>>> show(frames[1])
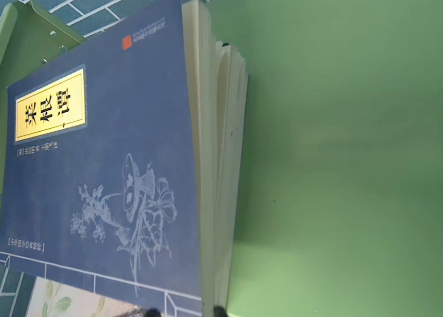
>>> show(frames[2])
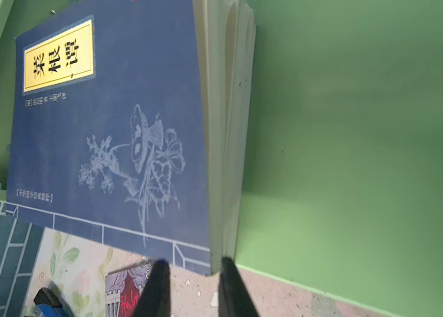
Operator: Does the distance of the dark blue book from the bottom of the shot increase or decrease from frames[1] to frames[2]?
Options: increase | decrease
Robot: increase
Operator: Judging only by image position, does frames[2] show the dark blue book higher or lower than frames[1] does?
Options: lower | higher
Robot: higher
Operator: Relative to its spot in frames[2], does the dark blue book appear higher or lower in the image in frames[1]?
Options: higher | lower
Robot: lower
